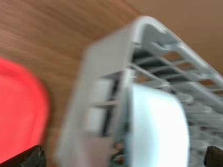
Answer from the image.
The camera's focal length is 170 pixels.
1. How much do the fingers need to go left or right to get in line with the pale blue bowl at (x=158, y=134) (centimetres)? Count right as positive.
2.6
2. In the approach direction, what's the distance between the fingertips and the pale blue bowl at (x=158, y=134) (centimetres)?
3.5
